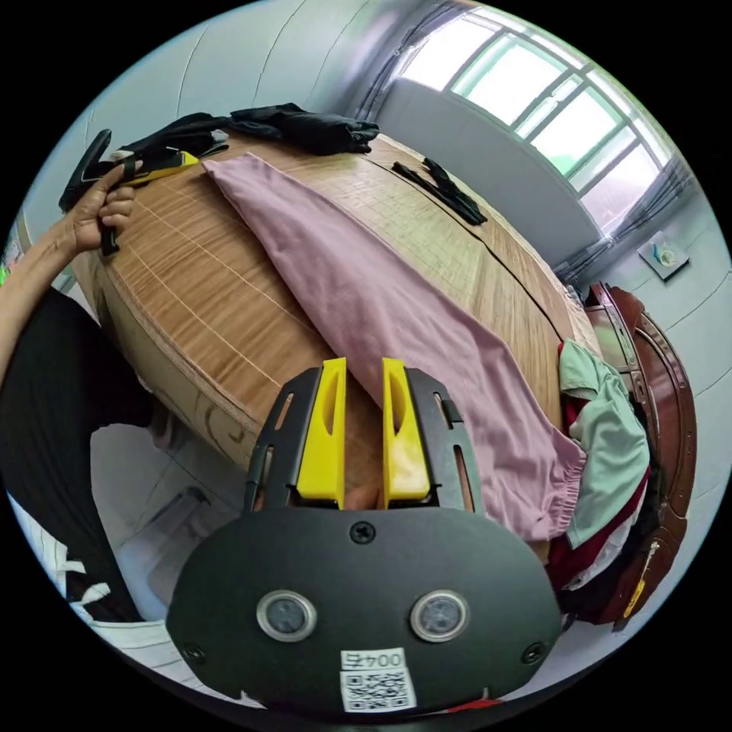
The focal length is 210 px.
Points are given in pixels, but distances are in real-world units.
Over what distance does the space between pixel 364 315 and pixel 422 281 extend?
15.2cm

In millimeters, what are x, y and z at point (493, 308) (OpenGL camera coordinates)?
(290, 135, -416)

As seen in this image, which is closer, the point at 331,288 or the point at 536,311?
the point at 331,288

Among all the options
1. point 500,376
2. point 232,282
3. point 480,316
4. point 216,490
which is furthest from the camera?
point 216,490

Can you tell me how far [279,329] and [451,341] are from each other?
0.706ft

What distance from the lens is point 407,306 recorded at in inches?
10.14

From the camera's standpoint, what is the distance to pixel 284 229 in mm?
218

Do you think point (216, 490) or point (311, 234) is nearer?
point (311, 234)

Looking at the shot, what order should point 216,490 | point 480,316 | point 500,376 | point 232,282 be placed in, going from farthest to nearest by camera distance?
point 216,490 → point 480,316 → point 500,376 → point 232,282

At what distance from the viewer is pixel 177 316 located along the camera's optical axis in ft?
0.548

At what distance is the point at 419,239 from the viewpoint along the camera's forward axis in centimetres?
39.6

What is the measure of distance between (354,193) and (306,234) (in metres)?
0.288

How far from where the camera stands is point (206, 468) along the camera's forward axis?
1.825ft

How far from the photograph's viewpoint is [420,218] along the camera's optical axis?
0.445m

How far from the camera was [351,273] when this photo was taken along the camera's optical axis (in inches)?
8.80

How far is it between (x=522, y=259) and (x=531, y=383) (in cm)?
76.6

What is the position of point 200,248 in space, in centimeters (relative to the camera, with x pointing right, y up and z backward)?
(-21.7, 15.9, -20.3)

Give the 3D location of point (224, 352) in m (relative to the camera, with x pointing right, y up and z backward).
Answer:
(-0.134, 0.015, -0.177)

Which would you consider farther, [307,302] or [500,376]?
[500,376]

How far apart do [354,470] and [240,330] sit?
17.6 cm

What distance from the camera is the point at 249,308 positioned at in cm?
20.3

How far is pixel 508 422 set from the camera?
26.9 cm

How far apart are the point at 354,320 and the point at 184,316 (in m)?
0.182
